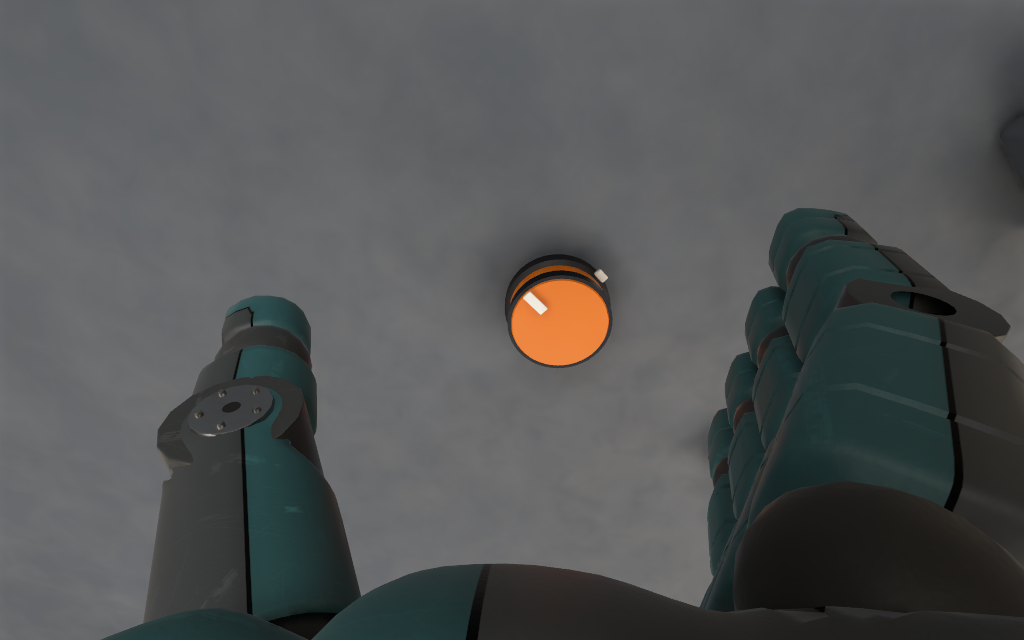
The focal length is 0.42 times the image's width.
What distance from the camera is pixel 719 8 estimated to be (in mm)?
225

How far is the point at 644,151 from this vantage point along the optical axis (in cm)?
25.6

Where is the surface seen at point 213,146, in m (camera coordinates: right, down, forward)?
(-0.170, -0.099, 0.258)

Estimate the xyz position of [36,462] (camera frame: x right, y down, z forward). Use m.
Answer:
(-0.394, 0.118, 0.375)

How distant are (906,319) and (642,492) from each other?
339 millimetres

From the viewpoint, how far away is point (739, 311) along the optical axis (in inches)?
11.85

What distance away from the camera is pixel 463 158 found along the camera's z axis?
0.850 feet

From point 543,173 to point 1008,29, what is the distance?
241mm

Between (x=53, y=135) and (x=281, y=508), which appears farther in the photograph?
(x=53, y=135)

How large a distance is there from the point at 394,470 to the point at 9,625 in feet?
1.644

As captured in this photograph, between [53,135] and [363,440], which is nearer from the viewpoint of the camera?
[53,135]

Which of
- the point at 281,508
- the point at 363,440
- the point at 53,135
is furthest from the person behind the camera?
the point at 363,440

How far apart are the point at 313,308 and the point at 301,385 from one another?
19.0 cm

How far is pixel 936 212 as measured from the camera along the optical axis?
0.882 feet

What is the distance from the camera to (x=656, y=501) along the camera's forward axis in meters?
0.384

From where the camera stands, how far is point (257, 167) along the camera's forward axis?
0.864ft

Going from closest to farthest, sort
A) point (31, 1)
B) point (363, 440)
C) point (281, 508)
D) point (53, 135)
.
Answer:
point (281, 508)
point (31, 1)
point (53, 135)
point (363, 440)

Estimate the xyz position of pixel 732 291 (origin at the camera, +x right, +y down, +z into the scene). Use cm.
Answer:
(14.3, -1.9, 29.4)

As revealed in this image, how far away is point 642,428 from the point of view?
0.348 m

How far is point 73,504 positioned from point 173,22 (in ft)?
1.358

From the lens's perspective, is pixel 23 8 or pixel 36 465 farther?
pixel 36 465

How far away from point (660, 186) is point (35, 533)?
0.611m

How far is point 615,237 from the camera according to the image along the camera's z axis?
0.916 ft
